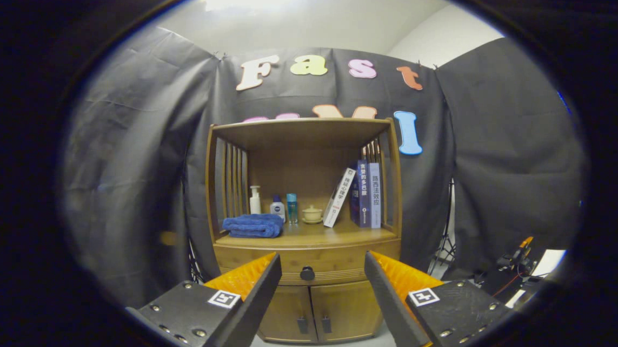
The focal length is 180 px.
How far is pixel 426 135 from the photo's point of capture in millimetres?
907

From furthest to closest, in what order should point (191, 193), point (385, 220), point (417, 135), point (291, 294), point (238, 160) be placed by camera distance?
1. point (417, 135)
2. point (191, 193)
3. point (238, 160)
4. point (385, 220)
5. point (291, 294)

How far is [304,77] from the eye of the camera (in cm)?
94.1

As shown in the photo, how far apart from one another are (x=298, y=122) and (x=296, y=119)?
0.015 meters

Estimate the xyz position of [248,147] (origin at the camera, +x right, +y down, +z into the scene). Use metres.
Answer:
(-0.264, -0.132, 0.735)

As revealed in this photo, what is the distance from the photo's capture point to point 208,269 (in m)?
0.741

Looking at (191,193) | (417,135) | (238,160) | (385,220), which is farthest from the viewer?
(417,135)

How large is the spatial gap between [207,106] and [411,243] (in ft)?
5.180

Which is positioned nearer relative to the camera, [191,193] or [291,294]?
[291,294]

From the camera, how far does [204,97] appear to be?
2.845 ft

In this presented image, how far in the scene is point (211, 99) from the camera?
0.878 meters

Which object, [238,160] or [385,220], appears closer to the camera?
[385,220]

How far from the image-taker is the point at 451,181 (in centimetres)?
91.3

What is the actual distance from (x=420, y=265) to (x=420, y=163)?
84.7cm

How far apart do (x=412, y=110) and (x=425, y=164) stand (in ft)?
1.376

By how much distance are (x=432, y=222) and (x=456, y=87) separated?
1197 millimetres

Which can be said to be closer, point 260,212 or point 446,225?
point 260,212

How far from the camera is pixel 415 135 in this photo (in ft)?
2.964

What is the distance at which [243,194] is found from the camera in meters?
0.747

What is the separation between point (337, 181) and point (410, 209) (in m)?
0.479

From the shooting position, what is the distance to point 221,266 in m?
0.410

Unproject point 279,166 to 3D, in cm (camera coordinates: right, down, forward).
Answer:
(-13.9, -3.9, 82.0)

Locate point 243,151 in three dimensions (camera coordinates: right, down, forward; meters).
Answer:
(-0.298, -0.119, 0.764)
